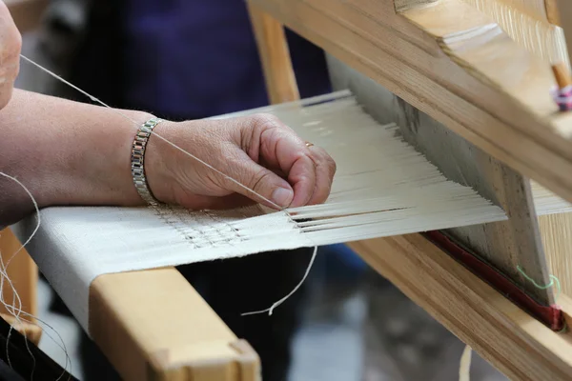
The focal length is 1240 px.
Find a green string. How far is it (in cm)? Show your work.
Pixel: (545, 287)
Endpoints: (517, 269), (561, 290)
Size in the image = √((561 - 517)² + (290 - 269)²) = 49 px
Physical size ≈ 3.2 cm
Distance from the camera = focal length · physical size / size in the image = 1240 · 3.2 / 49 = 81.0 cm
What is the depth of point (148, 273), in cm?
70.5
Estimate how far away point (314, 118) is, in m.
0.966
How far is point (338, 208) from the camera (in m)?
0.786
